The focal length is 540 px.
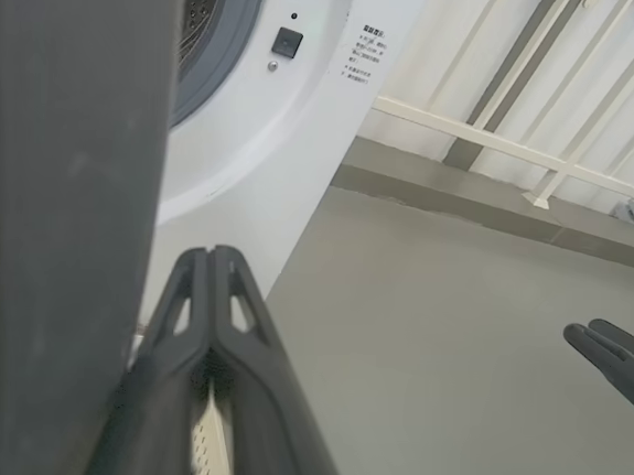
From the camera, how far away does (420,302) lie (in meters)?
1.232

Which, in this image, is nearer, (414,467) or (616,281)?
(414,467)

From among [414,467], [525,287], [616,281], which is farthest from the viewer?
[616,281]

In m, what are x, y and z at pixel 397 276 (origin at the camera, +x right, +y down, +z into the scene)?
(0.177, 0.089, 1.286)

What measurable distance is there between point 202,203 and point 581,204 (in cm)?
198.8

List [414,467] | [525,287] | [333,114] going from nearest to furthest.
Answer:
1. [333,114]
2. [414,467]
3. [525,287]

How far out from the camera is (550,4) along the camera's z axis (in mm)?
1657

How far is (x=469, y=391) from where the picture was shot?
3.421ft

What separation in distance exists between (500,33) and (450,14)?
0.181 metres

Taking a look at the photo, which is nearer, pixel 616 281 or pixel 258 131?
pixel 258 131

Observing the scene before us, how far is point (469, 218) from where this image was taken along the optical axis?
1806 mm

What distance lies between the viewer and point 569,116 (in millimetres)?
1891

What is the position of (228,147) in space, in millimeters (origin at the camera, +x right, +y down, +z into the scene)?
(-83, -85, 502)

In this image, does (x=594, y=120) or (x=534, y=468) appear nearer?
(x=534, y=468)

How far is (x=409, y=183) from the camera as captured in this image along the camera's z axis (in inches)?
65.61

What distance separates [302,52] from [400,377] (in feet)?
2.190

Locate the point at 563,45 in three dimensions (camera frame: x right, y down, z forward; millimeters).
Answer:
(734, -580, 1751)

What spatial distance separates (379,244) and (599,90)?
3.295ft

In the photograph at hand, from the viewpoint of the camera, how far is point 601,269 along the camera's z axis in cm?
197.0

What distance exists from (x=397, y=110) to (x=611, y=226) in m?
1.049

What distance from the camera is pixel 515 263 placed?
166.8 centimetres

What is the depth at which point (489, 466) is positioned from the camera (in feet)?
2.960

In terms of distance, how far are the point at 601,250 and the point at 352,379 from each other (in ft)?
4.814
